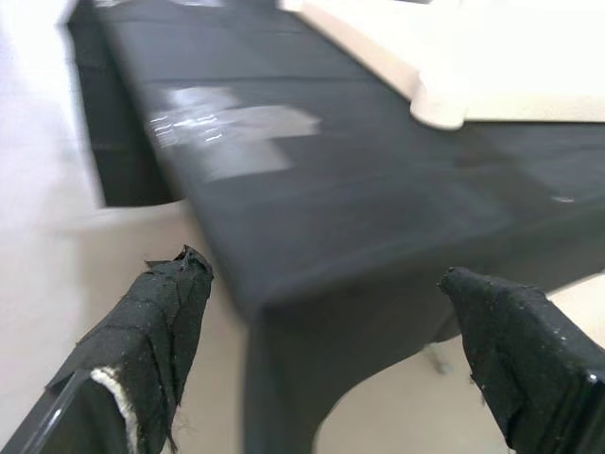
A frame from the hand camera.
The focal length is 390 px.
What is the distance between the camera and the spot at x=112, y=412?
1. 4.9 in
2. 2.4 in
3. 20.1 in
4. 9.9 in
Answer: 2.
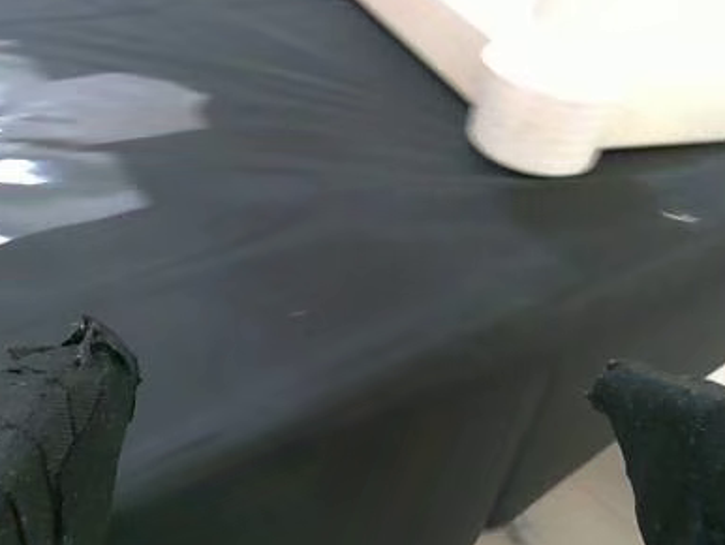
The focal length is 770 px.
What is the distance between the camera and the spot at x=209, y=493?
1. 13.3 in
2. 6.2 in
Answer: 2.
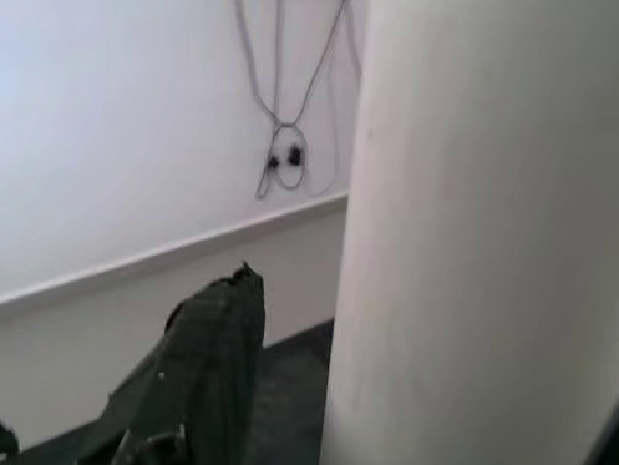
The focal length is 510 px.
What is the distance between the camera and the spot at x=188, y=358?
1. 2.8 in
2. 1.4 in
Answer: 1.
